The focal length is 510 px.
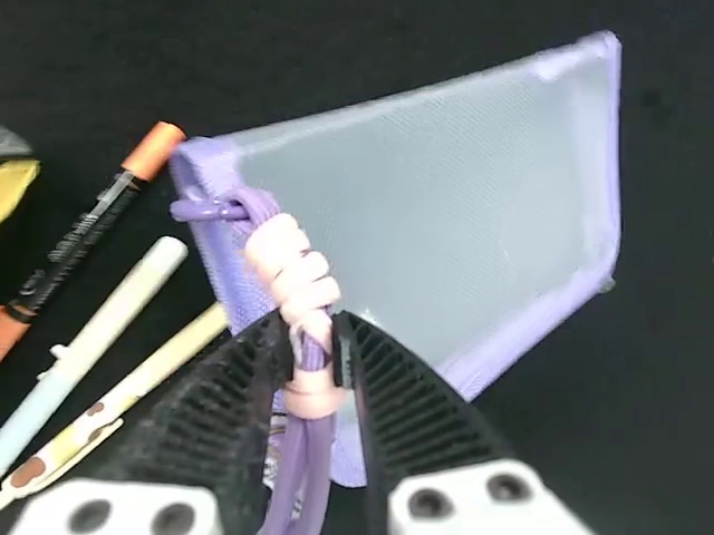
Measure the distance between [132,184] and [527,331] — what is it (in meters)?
0.21

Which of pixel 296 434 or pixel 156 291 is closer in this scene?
pixel 296 434

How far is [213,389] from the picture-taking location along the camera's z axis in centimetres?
10.0

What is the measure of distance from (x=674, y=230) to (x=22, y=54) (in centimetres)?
34.3

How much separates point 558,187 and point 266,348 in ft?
0.72

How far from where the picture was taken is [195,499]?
0.07 m

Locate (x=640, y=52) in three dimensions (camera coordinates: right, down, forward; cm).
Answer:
(16.3, -11.8, 28.4)

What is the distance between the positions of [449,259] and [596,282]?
9.2 cm

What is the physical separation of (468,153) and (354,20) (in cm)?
8.6

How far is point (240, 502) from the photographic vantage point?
8.3 centimetres

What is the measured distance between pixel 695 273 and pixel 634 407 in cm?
8.7

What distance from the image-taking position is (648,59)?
0.29m

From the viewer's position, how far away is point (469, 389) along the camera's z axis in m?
0.26

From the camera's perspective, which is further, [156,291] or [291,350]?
[156,291]

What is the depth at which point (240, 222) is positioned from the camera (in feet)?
0.46

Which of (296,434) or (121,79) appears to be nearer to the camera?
(296,434)

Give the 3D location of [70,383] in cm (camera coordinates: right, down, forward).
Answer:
(-11.7, 5.1, 21.4)

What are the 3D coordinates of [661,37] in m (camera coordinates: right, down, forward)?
(0.177, -0.128, 0.287)

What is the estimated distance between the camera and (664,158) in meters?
0.29

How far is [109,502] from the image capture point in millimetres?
74

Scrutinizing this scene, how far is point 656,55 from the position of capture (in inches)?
11.30
